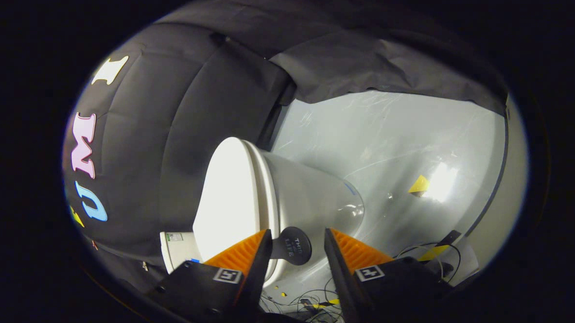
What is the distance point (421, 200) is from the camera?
0.28 metres

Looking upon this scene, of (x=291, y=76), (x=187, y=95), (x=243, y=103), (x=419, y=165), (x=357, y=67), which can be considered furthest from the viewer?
(x=291, y=76)

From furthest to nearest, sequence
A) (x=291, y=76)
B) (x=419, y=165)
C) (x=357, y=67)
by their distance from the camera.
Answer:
(x=291, y=76) > (x=357, y=67) > (x=419, y=165)

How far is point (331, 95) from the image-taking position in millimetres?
625

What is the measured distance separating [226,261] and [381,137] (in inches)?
19.38

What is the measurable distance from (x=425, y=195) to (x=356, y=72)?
51.7 cm

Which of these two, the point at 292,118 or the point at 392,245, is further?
the point at 292,118

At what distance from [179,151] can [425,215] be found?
0.91 meters

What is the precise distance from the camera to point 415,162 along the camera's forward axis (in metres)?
0.31

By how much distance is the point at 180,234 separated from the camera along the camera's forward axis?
443 mm

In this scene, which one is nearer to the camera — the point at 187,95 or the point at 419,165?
the point at 419,165

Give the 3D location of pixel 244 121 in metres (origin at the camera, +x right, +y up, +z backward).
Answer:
(-0.209, 0.223, -0.726)

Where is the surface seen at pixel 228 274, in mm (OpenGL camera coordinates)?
(-33, -68, -60)

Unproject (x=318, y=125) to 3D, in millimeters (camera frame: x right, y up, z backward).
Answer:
(124, 173, -631)

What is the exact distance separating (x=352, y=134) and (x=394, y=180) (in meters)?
0.23

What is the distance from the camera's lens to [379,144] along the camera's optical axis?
1.370ft

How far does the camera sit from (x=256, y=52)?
1.843 feet

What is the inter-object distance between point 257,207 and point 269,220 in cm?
2.7

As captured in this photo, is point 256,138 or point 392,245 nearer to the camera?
point 392,245

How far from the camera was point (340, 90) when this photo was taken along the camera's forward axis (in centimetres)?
57.1

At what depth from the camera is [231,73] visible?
0.56 metres

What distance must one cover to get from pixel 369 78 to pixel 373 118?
17.7 centimetres

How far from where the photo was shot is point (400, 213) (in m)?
0.32
